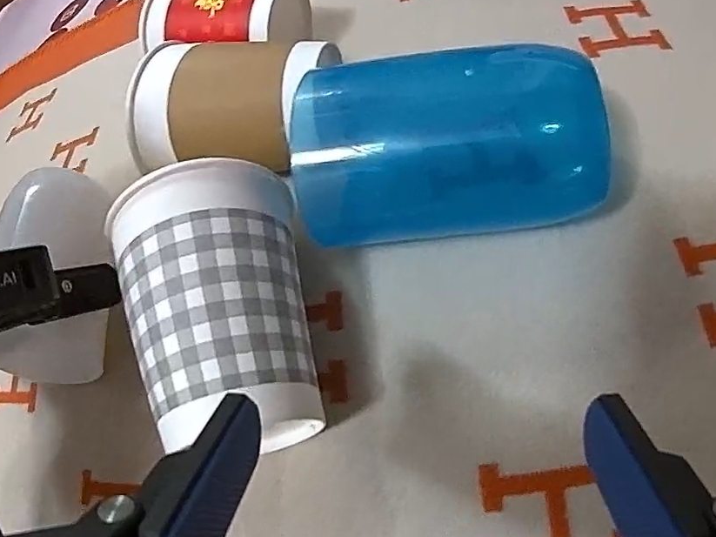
<question>Would moving the grey checked paper cup at x=200, y=235 leftward in the camera view bring it horizontally closer to the blue plastic cup at x=461, y=140?</question>
<answer>No.</answer>
<question>With fake shallow focus locked on the nearest part of the scene, which of the red paper cup at x=190, y=7 or the grey checked paper cup at x=200, y=235 would look softer?</question>
<answer>The red paper cup.</answer>
<question>Quick one: tapping the grey checked paper cup at x=200, y=235 to move it nearer the blue plastic cup at x=461, y=140. right or left side, as seen in the image?</question>
<answer>Left.</answer>
<question>Looking at a transparency of this image from its reverse side, is the red paper cup at x=190, y=7 to the right or left?</question>
<answer>Right.</answer>
